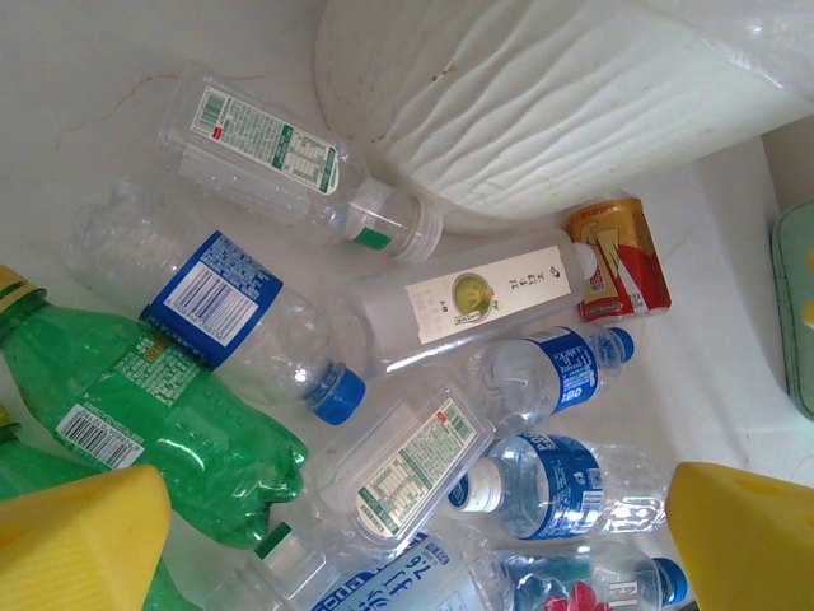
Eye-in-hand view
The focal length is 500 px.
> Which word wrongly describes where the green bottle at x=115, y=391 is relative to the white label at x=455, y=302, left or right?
Right
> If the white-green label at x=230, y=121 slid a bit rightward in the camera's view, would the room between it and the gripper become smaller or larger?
Smaller
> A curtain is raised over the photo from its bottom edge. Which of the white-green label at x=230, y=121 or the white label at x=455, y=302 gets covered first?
The white label
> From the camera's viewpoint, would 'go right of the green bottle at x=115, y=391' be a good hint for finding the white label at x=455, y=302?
Yes
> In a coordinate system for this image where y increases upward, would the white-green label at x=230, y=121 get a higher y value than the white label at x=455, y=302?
Yes
